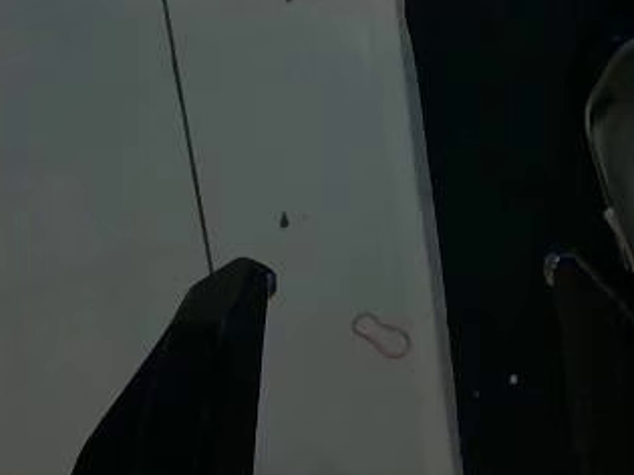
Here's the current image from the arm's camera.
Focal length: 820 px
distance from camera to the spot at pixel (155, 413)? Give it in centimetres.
7.8 centimetres.

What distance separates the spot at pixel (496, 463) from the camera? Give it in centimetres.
71.9 centimetres.

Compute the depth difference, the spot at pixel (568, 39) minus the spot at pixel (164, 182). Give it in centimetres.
-9.5 centimetres.

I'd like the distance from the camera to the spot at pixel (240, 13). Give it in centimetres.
61.2 centimetres.

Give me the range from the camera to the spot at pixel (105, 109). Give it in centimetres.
65.6 centimetres.

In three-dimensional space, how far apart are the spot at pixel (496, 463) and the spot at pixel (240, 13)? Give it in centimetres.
43.3 centimetres.

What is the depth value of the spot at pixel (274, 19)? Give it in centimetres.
60.9 centimetres.

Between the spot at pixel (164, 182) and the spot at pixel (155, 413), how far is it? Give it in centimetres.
60.3 centimetres.

